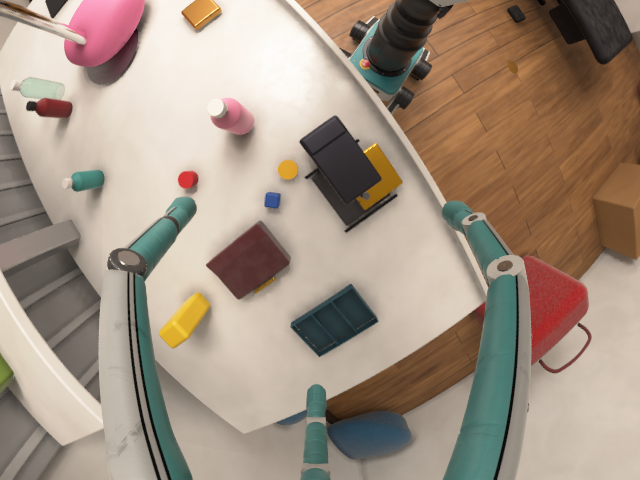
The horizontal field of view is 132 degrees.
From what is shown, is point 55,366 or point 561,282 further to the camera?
point 561,282

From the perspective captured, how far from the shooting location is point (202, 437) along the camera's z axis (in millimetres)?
892

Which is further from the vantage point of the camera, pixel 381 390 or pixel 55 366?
pixel 381 390

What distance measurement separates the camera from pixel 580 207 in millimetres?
1466

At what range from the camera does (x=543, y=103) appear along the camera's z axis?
4.187ft

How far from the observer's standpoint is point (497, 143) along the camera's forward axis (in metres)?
1.363

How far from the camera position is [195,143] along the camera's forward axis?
0.635m

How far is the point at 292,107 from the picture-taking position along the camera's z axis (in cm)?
61.9

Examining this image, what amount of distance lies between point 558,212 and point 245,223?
207.0 centimetres

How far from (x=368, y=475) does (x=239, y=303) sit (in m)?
1.894

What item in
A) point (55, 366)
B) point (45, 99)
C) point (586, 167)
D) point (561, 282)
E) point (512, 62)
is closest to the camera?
point (55, 366)

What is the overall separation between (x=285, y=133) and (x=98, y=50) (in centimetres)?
59.8

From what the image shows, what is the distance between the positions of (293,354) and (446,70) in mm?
1598

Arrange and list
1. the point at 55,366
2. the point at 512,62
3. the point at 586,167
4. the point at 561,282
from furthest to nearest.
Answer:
the point at 586,167 → the point at 512,62 → the point at 561,282 → the point at 55,366

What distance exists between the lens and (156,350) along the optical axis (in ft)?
2.645

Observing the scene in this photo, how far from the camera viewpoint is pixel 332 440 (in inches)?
64.49

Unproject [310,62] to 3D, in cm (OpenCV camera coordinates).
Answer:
(-2.3, -43.7, 58.8)

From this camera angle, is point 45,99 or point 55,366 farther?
point 45,99

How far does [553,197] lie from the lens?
1448 mm

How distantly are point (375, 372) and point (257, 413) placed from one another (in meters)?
0.471

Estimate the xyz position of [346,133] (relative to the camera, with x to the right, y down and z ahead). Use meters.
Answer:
(0.045, -0.179, 0.443)

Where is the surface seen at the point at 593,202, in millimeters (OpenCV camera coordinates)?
(2199, -302, 1445)

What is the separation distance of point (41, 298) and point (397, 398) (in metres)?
2.239
